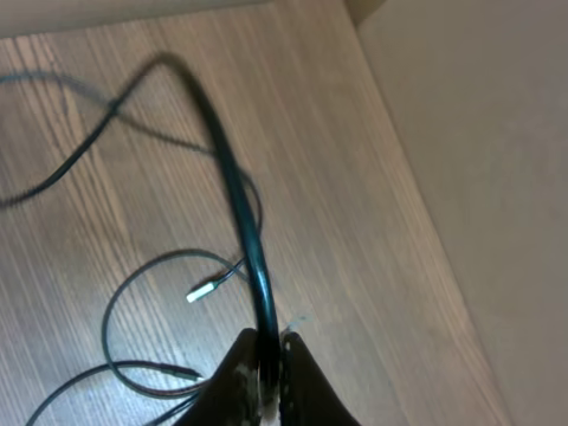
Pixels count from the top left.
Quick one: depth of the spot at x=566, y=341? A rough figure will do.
The camera's distance to the spot at x=566, y=341 comes out to 453mm.

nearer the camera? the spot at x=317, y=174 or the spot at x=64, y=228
Comparing the spot at x=317, y=174 and the spot at x=64, y=228, the smaller distance from the camera belongs to the spot at x=64, y=228.

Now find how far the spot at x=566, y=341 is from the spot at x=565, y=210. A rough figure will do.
Taking depth into account, the spot at x=565, y=210 and the spot at x=566, y=341 are 165mm apart.

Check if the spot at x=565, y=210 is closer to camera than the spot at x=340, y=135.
yep

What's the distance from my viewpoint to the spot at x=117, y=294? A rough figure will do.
The camera depth at the spot at x=117, y=294 is 339mm.

